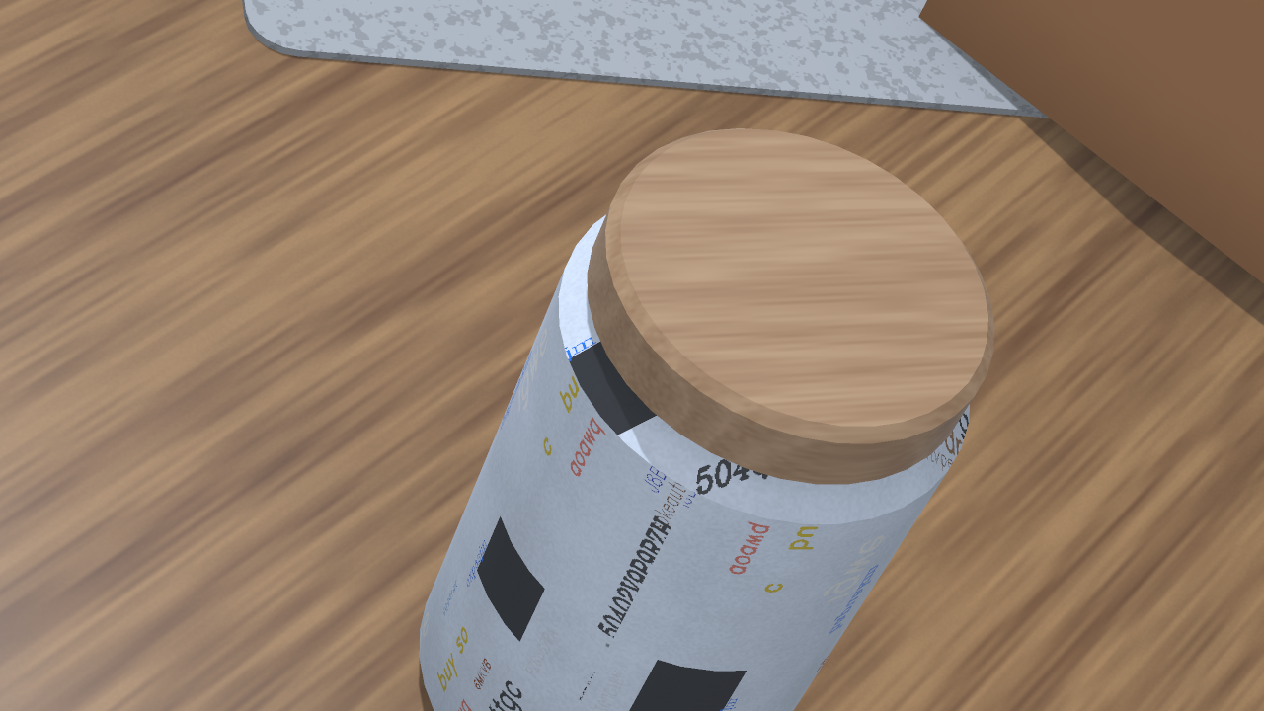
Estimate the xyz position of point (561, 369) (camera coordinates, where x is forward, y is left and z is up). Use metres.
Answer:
(0.417, 0.012, -0.002)

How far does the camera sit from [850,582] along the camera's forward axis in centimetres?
43.0

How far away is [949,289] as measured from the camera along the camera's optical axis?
0.42m

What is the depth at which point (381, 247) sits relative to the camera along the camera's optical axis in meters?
0.57

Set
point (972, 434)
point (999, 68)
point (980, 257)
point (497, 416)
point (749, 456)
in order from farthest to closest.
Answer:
point (999, 68) → point (980, 257) → point (972, 434) → point (497, 416) → point (749, 456)

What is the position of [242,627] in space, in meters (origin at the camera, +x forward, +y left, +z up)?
(0.494, 0.077, -0.054)

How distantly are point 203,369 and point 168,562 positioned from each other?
0.05 meters

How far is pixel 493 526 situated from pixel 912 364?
3.45 inches

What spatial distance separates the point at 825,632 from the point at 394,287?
16.1cm

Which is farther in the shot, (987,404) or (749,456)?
(987,404)

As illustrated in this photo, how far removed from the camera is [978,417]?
23.25 inches

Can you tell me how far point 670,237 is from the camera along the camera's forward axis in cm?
41.1

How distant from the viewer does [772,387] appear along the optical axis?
0.40 metres

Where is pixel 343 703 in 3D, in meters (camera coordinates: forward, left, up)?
(0.489, 0.057, -0.068)

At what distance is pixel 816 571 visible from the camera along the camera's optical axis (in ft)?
1.38

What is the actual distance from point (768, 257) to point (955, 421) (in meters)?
0.04

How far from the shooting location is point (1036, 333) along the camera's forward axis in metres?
0.61

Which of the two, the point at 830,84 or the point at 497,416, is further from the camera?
the point at 830,84

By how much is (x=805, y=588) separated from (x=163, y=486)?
153 mm

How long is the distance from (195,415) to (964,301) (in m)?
0.18

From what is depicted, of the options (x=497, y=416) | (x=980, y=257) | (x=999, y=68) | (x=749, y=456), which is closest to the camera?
(x=749, y=456)

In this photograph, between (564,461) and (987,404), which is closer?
(564,461)

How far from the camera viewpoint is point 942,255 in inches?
16.83
